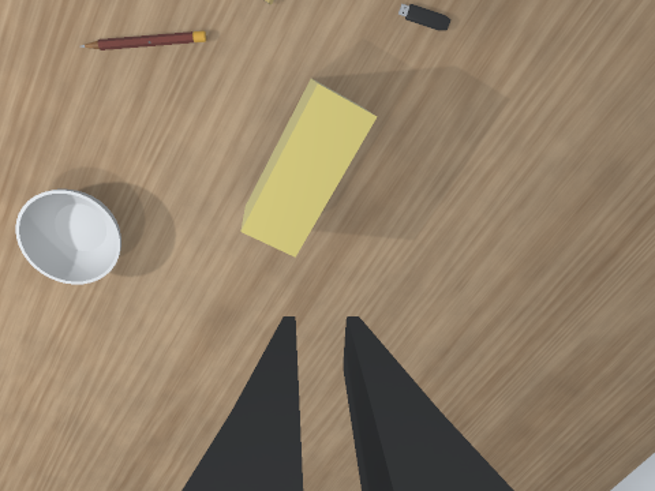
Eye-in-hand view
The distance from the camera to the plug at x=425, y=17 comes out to 39.0 centimeters.
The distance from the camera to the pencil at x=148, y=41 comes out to 37.0 centimeters.
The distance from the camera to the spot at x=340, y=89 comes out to 41.1 centimeters.
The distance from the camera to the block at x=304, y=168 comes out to 36.6 centimeters.
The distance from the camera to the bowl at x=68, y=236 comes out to 43.1 centimeters.
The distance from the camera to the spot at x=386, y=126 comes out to 42.9 centimeters.
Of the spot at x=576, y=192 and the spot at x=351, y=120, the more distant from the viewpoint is the spot at x=576, y=192.
